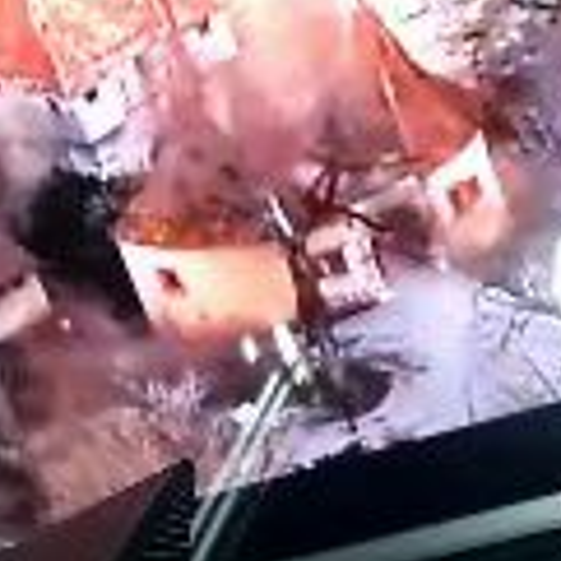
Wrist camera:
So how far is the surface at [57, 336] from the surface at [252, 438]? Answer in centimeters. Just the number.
8.1
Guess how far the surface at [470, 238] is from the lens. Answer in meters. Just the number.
0.362
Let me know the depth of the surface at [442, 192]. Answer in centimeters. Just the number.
35.8
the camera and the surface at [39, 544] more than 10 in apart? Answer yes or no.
no
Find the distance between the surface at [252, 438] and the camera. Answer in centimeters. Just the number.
39.4
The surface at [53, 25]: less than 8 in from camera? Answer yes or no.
no
